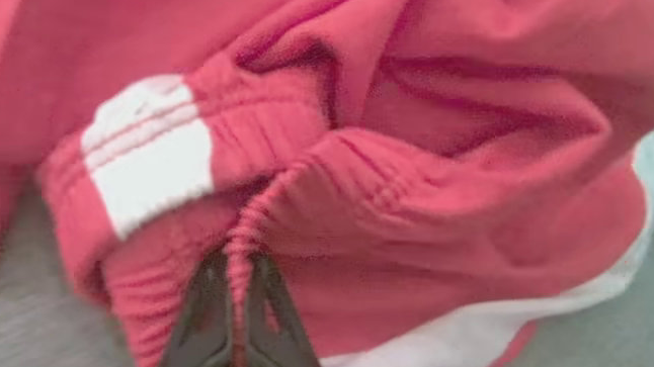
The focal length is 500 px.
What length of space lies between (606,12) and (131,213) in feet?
0.322

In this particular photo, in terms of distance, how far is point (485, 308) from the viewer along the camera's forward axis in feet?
0.455

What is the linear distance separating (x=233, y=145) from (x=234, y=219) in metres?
0.015

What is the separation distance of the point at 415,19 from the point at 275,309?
6.5 centimetres

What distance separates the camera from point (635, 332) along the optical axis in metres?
0.209

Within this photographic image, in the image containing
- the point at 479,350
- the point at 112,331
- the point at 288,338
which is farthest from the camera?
the point at 479,350

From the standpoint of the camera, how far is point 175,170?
0.295 ft

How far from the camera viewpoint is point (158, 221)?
3.54 inches

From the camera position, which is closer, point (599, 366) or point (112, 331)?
point (112, 331)

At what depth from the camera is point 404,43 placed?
0.363ft

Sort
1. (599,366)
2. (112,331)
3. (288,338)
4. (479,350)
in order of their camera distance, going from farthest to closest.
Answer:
(599,366)
(479,350)
(112,331)
(288,338)

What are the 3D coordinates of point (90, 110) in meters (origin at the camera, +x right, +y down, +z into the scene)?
(-0.052, -0.016, 0.103)

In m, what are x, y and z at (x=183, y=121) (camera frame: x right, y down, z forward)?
(-0.028, -0.012, 0.094)

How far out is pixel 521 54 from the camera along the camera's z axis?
0.107 m

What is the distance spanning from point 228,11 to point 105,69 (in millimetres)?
30

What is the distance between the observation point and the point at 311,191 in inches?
3.72

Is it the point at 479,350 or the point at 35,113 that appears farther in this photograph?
the point at 479,350

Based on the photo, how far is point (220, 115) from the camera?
9.5 cm

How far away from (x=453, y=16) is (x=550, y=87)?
2.6 centimetres

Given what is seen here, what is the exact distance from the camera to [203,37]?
0.360 feet

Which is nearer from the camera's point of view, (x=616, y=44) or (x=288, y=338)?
(x=288, y=338)

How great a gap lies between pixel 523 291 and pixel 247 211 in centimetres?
9.0

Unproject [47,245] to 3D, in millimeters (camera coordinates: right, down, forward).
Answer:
(-68, 15, 110)
